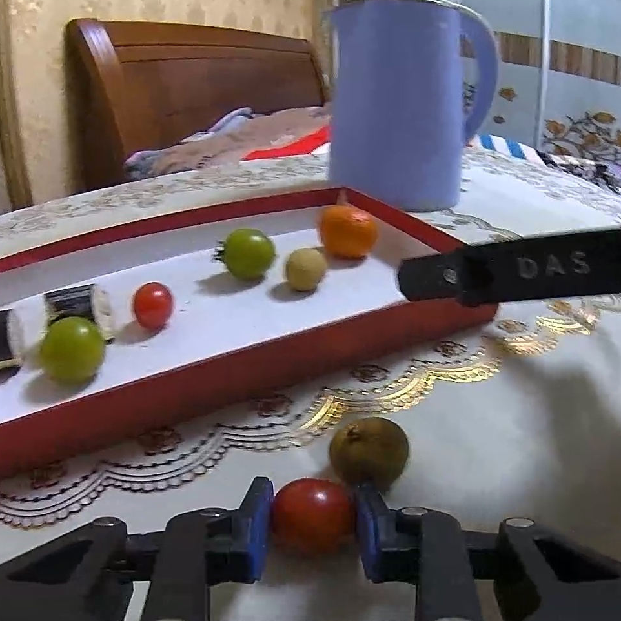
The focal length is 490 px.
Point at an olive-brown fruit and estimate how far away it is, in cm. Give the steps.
Location: (369, 453)
Edges: (330, 444), (408, 460)
Apparent size = √((408 − 330)² + (460 − 444)²) = 80 px
Real size ≈ 3.0 cm
Distance from the camera = focal length × real size ÷ apparent size = 490 × 3.0 ÷ 80 = 18.4 cm
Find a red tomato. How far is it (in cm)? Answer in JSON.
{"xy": [313, 512], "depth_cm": 13.0}
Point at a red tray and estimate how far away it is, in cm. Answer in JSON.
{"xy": [201, 396], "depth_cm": 20.5}
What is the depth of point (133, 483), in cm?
18.3
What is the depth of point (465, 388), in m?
0.233
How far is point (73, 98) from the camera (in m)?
0.996
